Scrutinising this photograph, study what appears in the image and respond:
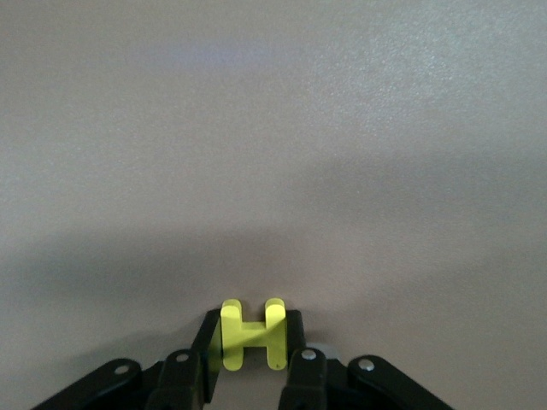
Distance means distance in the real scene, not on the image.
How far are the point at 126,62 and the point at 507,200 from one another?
184mm

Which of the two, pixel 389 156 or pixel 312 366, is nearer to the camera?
pixel 312 366

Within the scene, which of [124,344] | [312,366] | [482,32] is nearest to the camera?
[312,366]

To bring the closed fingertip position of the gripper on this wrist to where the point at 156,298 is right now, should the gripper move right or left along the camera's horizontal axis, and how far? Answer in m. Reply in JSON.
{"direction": "left", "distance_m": 0.047}

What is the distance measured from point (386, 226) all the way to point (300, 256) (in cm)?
4.2

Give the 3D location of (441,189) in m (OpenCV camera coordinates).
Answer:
(0.076, -0.008, 0.151)

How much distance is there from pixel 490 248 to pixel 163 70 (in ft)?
0.561

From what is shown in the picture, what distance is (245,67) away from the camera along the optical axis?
14.6 cm

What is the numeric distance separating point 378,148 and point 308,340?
9.7cm

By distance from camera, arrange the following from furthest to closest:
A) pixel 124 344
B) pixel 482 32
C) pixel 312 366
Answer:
pixel 124 344 → pixel 482 32 → pixel 312 366

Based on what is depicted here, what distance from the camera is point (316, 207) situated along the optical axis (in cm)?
15.3

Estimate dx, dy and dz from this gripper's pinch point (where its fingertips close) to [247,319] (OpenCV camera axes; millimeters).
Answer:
(-3, -5, -3)

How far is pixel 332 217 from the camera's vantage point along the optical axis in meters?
0.153

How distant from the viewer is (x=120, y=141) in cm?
15.2

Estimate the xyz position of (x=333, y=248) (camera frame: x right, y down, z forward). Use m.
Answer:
(0.027, 0.020, 0.155)

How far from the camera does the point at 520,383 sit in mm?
161

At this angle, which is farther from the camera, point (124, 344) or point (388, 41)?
point (124, 344)

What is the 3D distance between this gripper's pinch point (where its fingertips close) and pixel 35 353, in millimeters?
112

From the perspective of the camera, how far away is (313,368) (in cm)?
10.8

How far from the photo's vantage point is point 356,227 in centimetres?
15.4

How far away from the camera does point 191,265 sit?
0.518ft

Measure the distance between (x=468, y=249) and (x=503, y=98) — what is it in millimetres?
70

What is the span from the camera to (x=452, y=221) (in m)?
0.152

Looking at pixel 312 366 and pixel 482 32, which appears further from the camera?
pixel 482 32

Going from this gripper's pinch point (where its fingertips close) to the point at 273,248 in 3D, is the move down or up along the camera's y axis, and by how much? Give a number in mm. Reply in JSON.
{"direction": "up", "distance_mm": 40}

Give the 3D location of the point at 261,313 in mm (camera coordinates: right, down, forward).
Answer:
(-7, 52, 160)

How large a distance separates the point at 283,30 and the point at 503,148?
112 mm
